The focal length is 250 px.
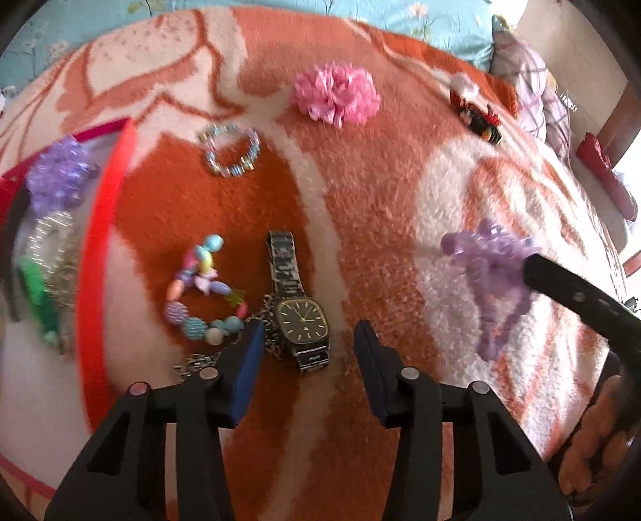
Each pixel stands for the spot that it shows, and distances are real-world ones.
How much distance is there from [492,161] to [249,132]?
11.27 inches

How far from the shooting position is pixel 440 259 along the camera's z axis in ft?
0.490

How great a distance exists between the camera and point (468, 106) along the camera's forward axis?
0.822 feet

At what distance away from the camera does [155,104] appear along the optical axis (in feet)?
0.622

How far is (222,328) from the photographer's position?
12.7cm

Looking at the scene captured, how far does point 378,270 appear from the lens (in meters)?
0.146

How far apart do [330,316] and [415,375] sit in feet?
0.229

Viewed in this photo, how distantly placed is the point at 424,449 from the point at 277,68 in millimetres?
363

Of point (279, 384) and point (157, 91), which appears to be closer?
point (279, 384)

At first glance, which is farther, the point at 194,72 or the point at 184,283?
the point at 194,72

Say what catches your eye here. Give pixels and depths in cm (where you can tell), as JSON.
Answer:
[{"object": "red-rimmed tray", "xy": [96, 257], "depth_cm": 10.5}, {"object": "silver chain", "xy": [192, 362]}, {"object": "clear bead bracelet", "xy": [229, 150]}, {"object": "pastel bead bracelet", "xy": [204, 292]}, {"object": "red-and-black hair clip", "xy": [479, 114], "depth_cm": 24.3}, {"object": "pink flower scrunchie", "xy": [337, 96], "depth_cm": 18.8}]

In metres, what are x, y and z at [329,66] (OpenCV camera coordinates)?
(0.022, -0.203, 0.197)

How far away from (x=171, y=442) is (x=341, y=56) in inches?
17.88

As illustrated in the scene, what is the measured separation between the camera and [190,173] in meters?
0.173

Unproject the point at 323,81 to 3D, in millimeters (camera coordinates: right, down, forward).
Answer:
(15, -171, 187)

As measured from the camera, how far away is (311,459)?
0.328 feet

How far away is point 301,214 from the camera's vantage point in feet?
0.552

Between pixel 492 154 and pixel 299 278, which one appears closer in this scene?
pixel 299 278
